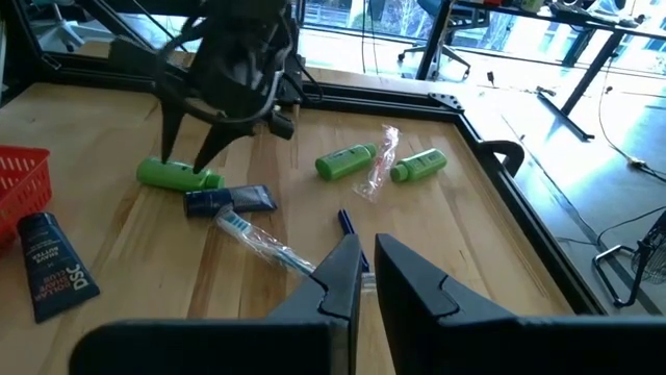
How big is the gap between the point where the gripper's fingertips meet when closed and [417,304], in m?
0.044

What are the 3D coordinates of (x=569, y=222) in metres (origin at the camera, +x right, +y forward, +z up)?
(1.286, 1.867, -0.200)

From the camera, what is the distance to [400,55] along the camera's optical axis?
10.846ft

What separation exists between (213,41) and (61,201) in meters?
0.254

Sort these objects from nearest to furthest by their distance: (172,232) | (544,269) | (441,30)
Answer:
(172,232)
(544,269)
(441,30)

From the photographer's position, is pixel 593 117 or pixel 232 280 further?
pixel 593 117

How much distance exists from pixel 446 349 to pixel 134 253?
0.365 meters

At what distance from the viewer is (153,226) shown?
366 mm

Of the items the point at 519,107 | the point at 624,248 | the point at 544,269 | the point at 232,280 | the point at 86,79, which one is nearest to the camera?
the point at 232,280

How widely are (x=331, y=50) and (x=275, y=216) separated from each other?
3.081 m

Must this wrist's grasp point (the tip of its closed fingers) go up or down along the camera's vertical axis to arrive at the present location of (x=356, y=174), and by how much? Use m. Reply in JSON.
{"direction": "up", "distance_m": 0.036}

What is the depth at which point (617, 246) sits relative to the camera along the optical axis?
1702mm

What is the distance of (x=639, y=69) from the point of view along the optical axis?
368.0 cm

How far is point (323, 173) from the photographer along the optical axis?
0.466m

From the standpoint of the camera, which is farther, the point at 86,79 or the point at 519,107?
the point at 519,107

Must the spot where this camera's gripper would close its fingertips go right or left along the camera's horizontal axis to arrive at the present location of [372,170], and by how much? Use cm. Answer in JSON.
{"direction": "right", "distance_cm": 3.7}

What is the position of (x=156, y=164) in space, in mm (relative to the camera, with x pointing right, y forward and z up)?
(-222, 404, 27)

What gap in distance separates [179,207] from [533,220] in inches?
18.01

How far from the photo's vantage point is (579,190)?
213.9 cm

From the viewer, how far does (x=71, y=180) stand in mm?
394

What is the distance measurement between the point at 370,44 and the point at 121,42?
138.74 inches

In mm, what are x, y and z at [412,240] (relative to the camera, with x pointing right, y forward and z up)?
(90, 416, -66)

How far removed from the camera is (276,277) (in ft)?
1.134

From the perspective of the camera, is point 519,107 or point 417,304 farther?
point 519,107

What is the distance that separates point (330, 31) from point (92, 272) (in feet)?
11.853

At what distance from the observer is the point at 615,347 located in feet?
0.113

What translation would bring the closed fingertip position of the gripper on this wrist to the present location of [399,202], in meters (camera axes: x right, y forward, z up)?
(0.071, 0.353, -0.003)
